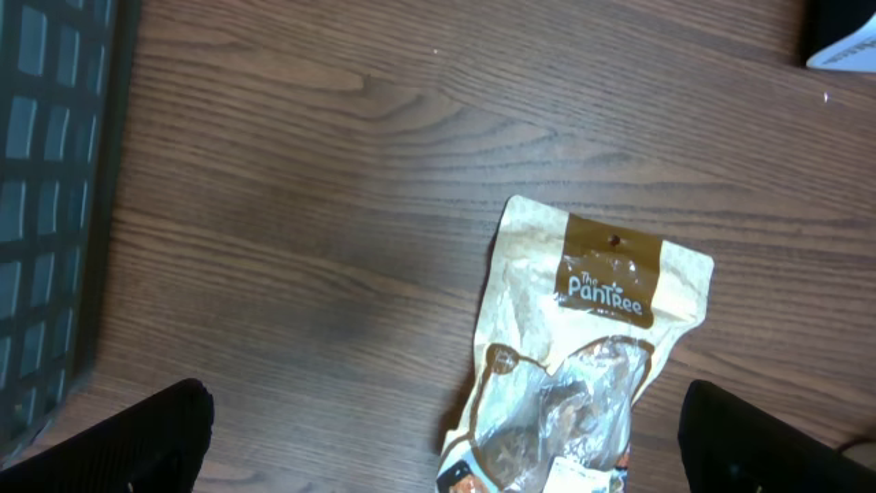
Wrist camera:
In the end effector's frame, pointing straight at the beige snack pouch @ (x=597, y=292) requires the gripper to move down.
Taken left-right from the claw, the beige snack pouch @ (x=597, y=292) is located 4.1 inches right.
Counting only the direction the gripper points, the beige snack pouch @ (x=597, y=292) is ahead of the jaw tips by 7.0 inches.
